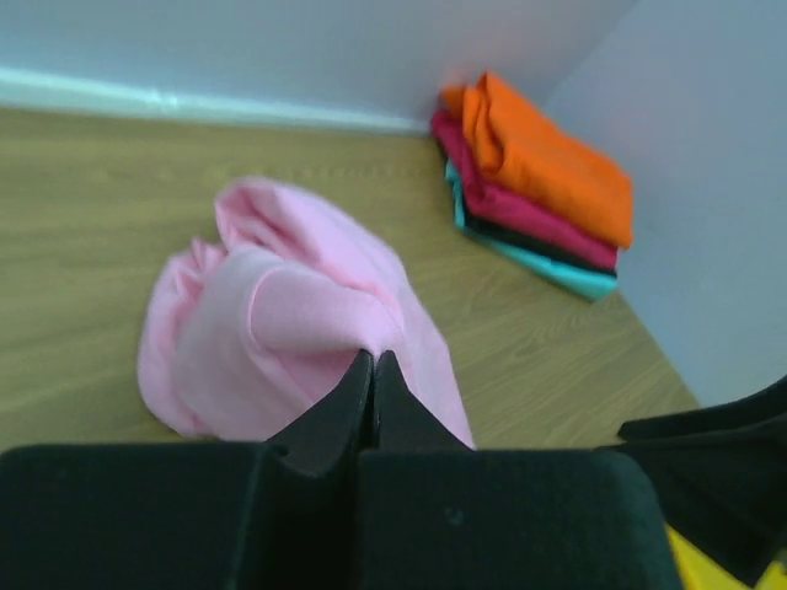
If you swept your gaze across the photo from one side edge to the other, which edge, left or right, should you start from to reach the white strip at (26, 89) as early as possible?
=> left
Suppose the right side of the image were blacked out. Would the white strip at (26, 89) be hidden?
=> no
